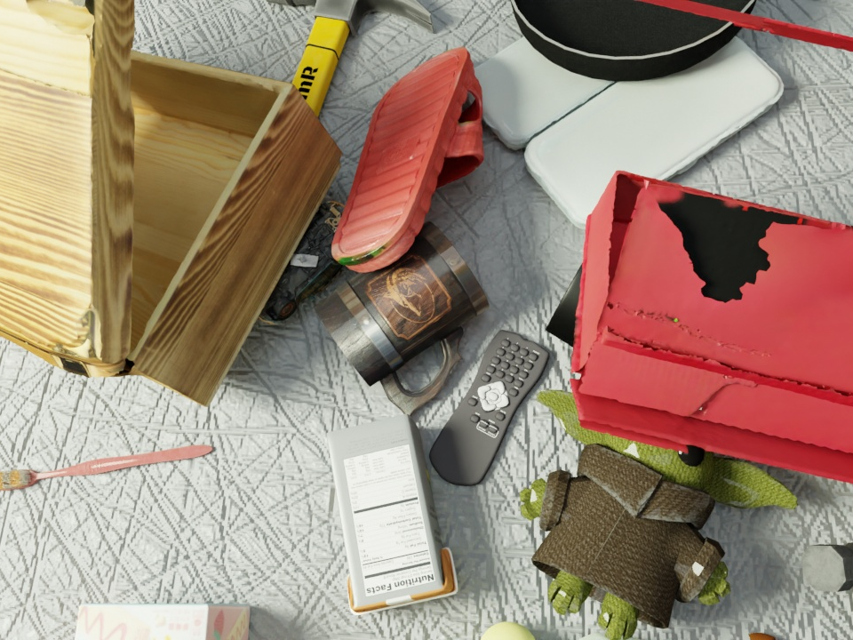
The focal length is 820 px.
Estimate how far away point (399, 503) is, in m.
0.552
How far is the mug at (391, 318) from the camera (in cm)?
61.4
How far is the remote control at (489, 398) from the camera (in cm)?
61.0
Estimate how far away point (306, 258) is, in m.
0.631
